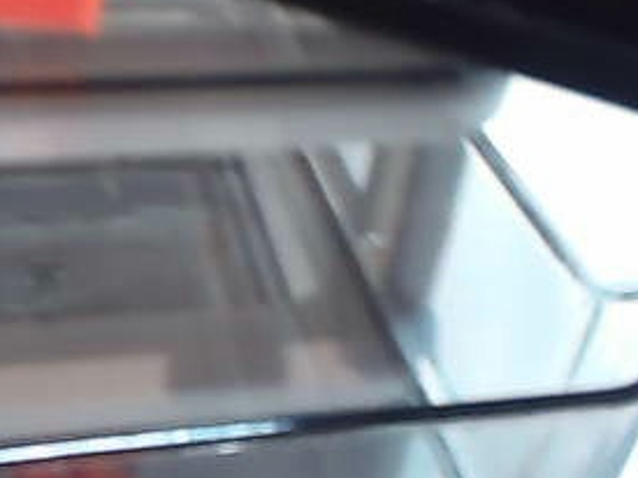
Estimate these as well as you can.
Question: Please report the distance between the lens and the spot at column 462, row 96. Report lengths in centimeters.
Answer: Close to 13.3 centimeters.

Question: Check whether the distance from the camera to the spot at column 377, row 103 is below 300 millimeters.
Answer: Yes.

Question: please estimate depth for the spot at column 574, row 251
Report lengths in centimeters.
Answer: I'd estimate 31.7 centimeters.

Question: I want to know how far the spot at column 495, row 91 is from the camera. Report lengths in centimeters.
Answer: It's 13.4 centimeters away.

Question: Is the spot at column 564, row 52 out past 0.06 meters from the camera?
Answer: Yes.

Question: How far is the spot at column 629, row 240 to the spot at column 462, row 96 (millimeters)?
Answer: approx 208 millimeters

